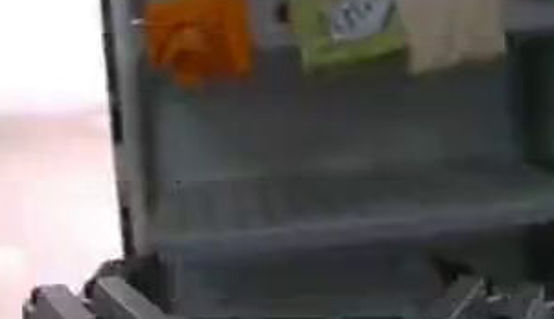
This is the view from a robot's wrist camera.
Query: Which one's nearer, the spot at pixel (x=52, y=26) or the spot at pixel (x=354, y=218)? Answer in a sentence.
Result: The spot at pixel (x=354, y=218) is nearer.
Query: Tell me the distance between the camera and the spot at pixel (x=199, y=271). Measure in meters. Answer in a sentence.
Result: It's 1.45 metres away.
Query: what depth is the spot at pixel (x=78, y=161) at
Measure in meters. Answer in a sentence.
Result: It's 1.62 metres away.
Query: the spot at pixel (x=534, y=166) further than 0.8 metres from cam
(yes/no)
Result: Yes
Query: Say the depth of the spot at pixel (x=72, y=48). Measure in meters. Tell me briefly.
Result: 1.57 metres, roughly.
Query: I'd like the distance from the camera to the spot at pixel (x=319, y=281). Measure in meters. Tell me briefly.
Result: Depth: 1.49 metres.
